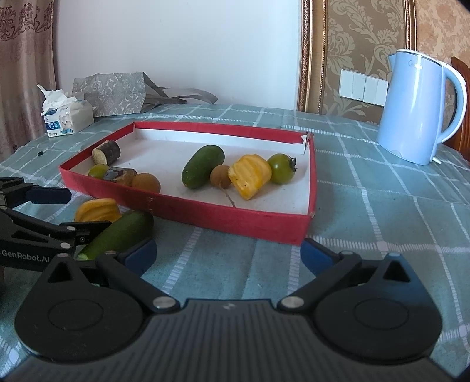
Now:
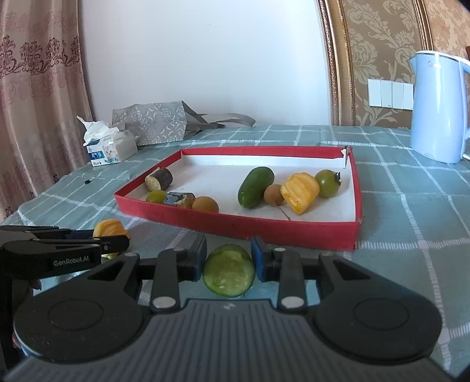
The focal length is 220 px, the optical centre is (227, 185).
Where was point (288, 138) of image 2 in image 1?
[248, 119]
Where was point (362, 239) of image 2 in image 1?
[315, 233]
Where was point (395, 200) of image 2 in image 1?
[355, 195]
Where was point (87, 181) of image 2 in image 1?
[40, 153]
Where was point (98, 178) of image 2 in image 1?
[51, 149]
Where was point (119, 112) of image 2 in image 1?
[80, 81]
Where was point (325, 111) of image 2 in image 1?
[291, 96]
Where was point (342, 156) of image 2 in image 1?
[302, 141]
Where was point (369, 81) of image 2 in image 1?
[342, 72]
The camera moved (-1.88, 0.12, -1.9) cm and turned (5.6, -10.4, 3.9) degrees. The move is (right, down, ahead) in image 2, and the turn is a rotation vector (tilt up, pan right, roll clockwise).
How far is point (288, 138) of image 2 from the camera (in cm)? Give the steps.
Match in image 1: (248, 119)
Lens distortion: small
Without the rotation = (248, 119) rotated by (-5.6, 10.4, -3.9) degrees = (284, 138)
Parallax in x = 284 - 288 = -4 px, too small to triangulate
Estimated depth: about 50.4 cm
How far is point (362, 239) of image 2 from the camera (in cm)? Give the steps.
Match in image 1: (315, 233)
Lens distortion: too large to triangulate
Estimated depth: about 18.7 cm
